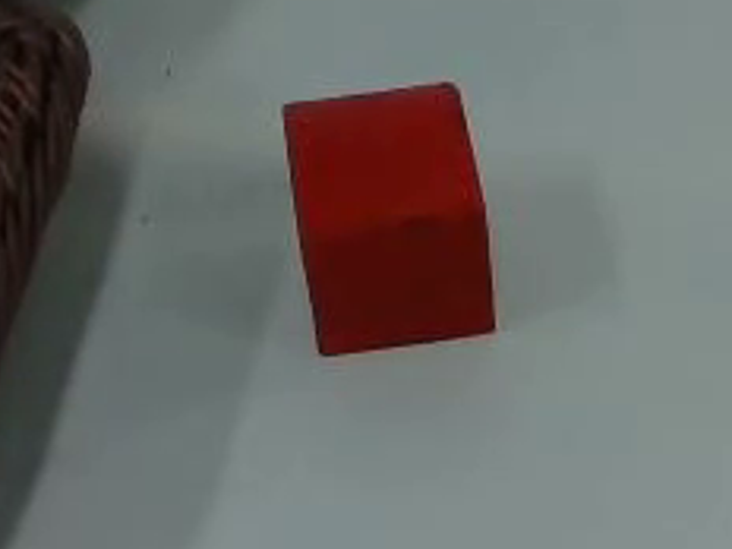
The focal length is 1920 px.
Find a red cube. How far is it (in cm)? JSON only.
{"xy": [386, 216], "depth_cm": 47.8}
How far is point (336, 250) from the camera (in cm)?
48.1
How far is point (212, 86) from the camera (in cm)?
59.2
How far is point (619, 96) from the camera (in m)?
0.578
